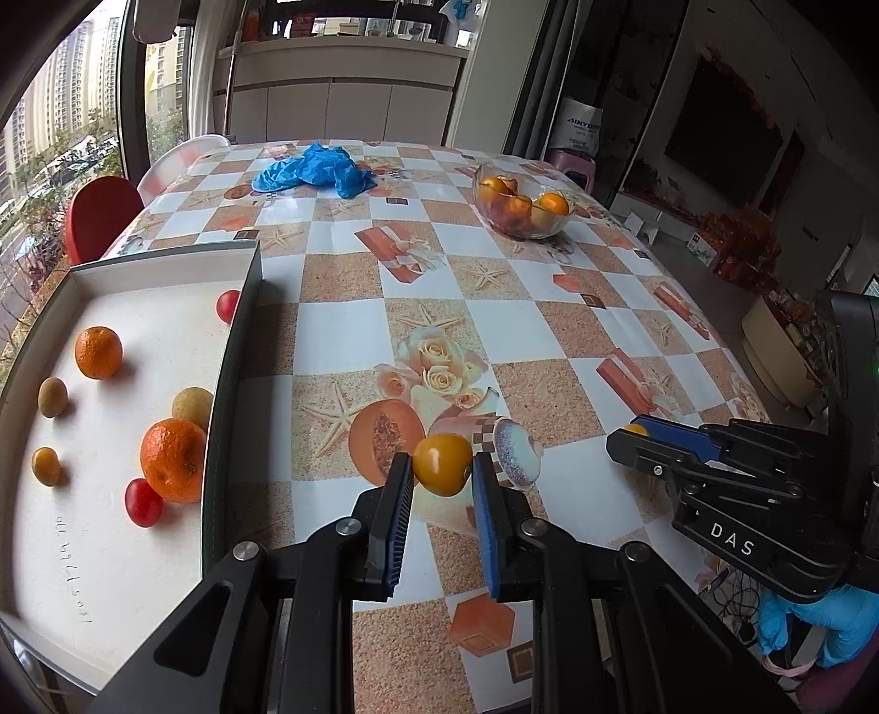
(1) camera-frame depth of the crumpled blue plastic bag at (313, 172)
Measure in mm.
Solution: The depth is 336 mm.
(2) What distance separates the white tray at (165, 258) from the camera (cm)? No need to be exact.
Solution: About 19 cm.
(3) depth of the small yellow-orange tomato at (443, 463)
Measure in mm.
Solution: I'd estimate 110 mm.
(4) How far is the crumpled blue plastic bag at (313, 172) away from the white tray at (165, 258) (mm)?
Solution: Just about 225 mm.
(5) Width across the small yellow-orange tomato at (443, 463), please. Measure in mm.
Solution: Around 20 mm, I'd say.
